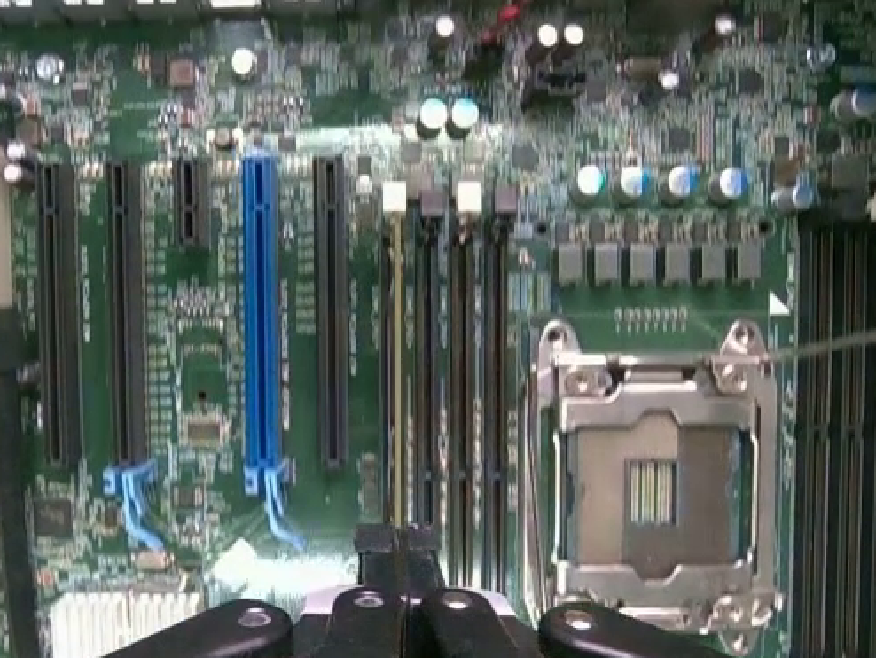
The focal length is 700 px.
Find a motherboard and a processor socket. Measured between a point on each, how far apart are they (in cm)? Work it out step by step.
Motherboard: at (403, 270), depth ≈ 20.9 cm
Processor socket: at (665, 483), depth ≈ 20.9 cm
Offset in the image plane ≈ 10.2 cm
Depth offset = 20.9 - 20.9 = 0.0 cm
Total distance = √(offset in the image plane² + depth offset²) = √(10.2² + 0.0²) = 10.2 cm
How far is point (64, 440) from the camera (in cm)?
20.7
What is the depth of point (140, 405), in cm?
21.2
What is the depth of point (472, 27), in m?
0.206
